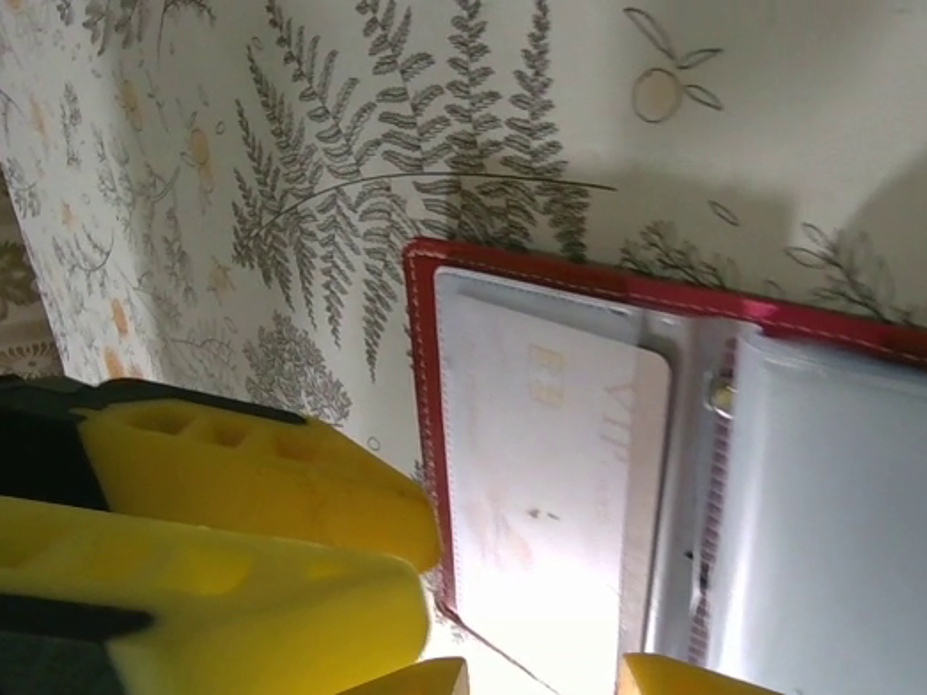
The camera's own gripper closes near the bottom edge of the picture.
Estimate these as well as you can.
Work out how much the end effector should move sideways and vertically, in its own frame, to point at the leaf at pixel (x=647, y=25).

Right 1.6 centimetres and up 8.3 centimetres.

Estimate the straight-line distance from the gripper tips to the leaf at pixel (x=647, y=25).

9.8 centimetres.

